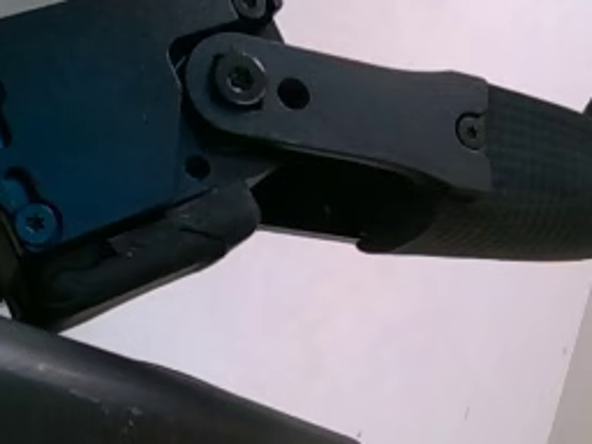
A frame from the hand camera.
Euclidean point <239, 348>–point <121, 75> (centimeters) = 23.5
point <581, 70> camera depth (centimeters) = 57.0
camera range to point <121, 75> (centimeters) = 8.4
